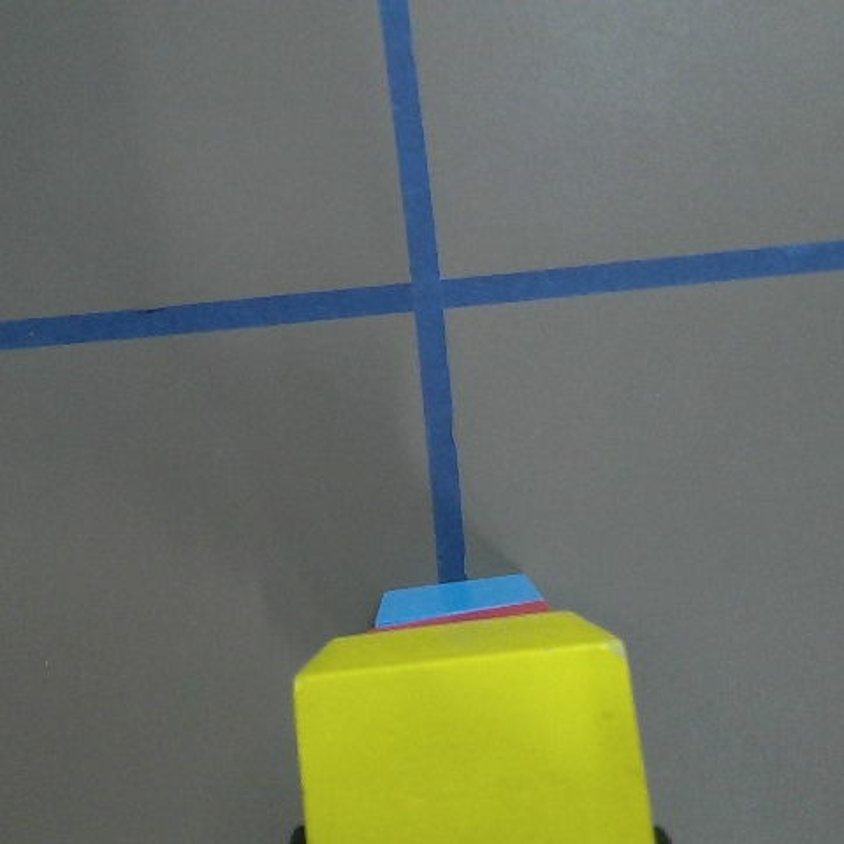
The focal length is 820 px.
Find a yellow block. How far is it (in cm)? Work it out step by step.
Location: (470, 730)
Endpoints: (298, 727), (637, 727)
Span in the image = 637 − 298 = 339 px
Actual span ≈ 5.5 cm
Distance from the camera = focal length × actual span / span in the image = 820 × 5.5 / 339 = 13.3 cm
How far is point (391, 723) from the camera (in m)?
0.135
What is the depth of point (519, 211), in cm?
27.8
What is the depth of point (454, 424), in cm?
27.7
